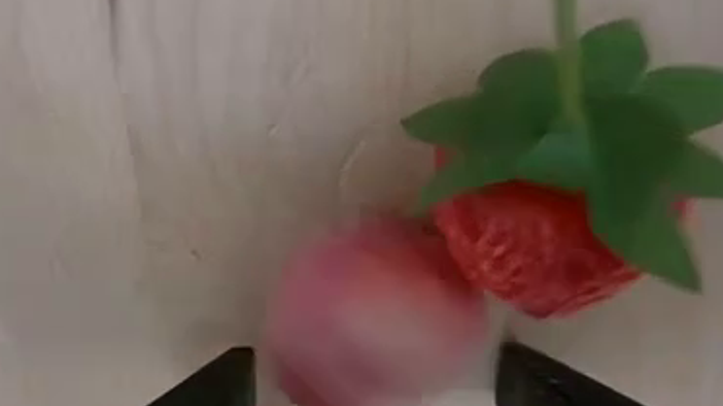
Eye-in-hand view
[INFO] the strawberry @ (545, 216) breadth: 16 mm
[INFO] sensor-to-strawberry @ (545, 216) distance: 74 mm
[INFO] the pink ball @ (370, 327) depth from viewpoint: 90 mm
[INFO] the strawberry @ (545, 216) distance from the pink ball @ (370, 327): 29 mm
